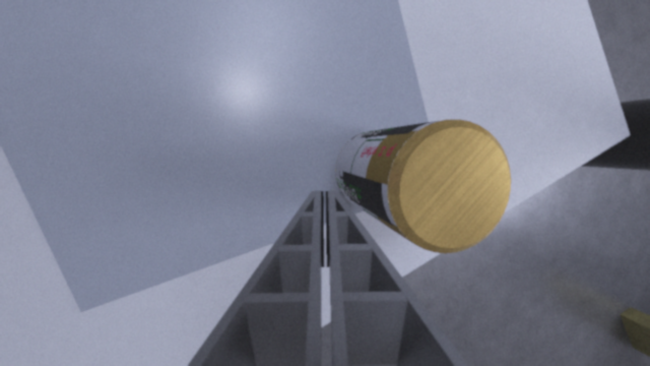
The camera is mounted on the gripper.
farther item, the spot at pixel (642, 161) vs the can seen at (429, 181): spot at pixel (642, 161)
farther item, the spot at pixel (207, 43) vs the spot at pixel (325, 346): spot at pixel (325, 346)
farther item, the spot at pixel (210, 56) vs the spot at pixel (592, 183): spot at pixel (592, 183)
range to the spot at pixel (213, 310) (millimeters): 258
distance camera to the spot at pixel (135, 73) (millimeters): 228
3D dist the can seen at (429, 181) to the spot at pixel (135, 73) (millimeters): 217
